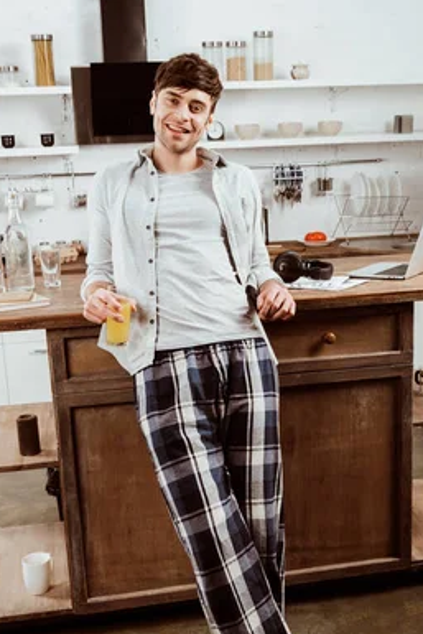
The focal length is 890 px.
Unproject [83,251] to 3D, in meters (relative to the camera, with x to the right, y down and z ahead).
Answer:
(-0.71, -0.36, 4.96)

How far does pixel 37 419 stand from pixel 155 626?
30.0 inches

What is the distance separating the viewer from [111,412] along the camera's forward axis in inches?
104

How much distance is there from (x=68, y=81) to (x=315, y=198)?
156 centimetres

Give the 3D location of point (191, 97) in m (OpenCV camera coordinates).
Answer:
(-0.05, -0.53, 2.19)

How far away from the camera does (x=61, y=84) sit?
5003 mm

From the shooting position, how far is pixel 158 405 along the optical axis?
2.19 m

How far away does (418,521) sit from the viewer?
3244 mm

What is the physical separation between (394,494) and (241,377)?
949 millimetres

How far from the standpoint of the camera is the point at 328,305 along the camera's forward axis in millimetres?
2634

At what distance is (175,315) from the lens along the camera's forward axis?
2.21 m

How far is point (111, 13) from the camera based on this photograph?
4.76 meters

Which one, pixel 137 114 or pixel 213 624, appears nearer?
pixel 213 624

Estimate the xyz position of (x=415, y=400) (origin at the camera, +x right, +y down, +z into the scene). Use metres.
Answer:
(0.73, 0.30, 3.15)

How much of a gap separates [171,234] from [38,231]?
3.03 meters

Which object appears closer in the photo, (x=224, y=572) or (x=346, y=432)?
(x=224, y=572)

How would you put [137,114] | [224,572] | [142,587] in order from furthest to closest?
[137,114]
[142,587]
[224,572]

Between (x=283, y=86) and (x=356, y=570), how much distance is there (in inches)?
114

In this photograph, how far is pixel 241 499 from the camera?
2.21m

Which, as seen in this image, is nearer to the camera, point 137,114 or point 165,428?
point 165,428

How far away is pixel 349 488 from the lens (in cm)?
283

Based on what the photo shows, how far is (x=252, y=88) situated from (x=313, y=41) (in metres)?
0.58

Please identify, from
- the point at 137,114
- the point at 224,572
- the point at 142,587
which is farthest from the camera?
the point at 137,114
